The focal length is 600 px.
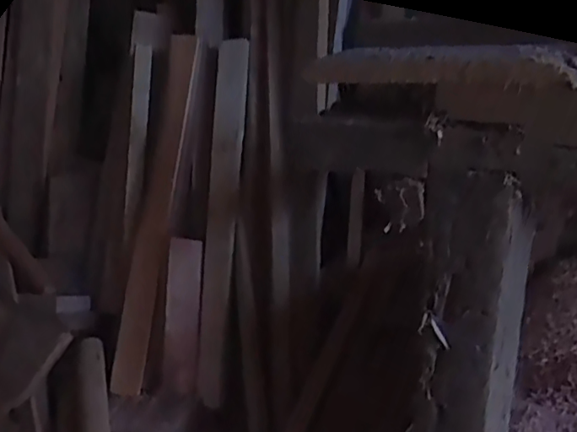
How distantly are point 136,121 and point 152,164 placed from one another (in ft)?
0.286

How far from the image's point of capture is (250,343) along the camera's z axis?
3.336ft

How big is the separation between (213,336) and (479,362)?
1.784 ft

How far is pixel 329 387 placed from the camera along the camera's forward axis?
3.198ft

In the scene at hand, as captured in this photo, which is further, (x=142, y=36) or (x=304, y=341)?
(x=142, y=36)

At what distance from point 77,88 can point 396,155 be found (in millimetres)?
968

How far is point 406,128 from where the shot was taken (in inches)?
22.00

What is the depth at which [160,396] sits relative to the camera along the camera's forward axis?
1.011m

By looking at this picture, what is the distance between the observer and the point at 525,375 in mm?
1069

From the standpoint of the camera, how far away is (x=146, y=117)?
1085 millimetres

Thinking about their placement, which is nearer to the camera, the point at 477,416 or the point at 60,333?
the point at 477,416

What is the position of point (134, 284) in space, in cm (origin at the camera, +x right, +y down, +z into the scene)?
(-26.4, 11.8, 103.2)

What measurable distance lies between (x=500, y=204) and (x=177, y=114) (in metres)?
0.674

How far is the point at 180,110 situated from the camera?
3.496 ft

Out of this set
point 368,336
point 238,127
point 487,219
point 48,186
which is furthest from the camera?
point 48,186

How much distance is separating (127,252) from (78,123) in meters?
0.371

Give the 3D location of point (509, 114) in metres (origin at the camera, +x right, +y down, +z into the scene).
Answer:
(0.179, -0.082, 0.487)

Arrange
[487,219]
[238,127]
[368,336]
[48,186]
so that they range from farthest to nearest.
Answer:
1. [48,186]
2. [238,127]
3. [368,336]
4. [487,219]

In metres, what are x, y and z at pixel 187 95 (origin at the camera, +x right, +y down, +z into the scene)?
(-0.178, -0.212, 1.063)

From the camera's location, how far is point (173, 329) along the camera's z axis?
1.021 metres

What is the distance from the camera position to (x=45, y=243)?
47.24 inches

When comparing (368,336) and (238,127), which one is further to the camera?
(238,127)

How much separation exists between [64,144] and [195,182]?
1.268 ft
